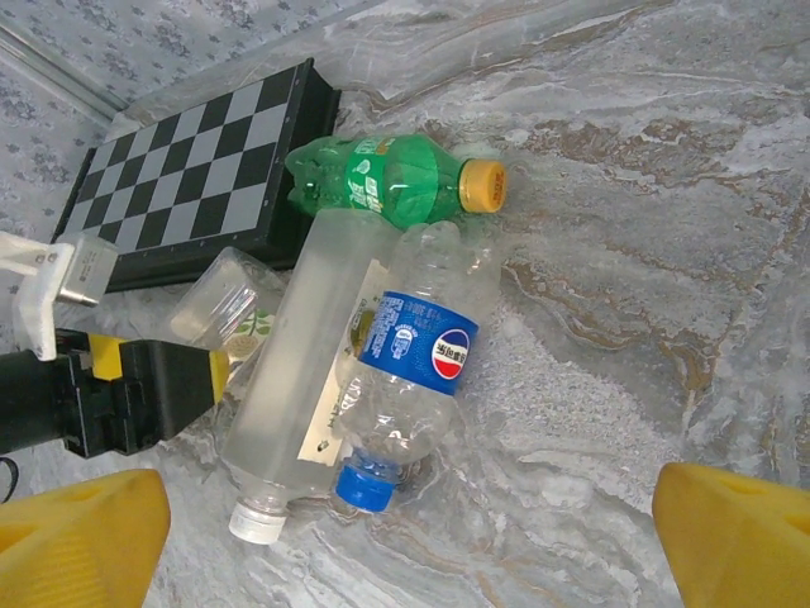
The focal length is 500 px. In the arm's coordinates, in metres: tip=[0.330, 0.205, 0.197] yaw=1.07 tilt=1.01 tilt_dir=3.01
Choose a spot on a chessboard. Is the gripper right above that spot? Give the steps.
Chessboard: pixel (190, 165)
Where the gripper would land: (603, 526)
Error right in the image ≈ -0.297 m
Error up in the image ≈ 0.318 m
Image right, in the arm's axes = (cos(yaw), sin(yaw)) = (cos(1.07), sin(1.07)) = (0.480, 0.877)
Image up, in the arm's axes = (-sin(yaw), cos(yaw)) = (-0.877, 0.480)
Move = error right · image right + error up · image up = -0.297 · (0.480, 0.877) + 0.318 · (-0.877, 0.480) = (-0.421, -0.108) m
Target = tip + move = (0.330, 0.205) + (-0.421, -0.108) = (-0.091, 0.097) m
Distance to move = √((-0.421)² + (-0.108)²) = 0.435 m
Lined up (within 0.02 m)? 0.435 ≥ 0.02, so no
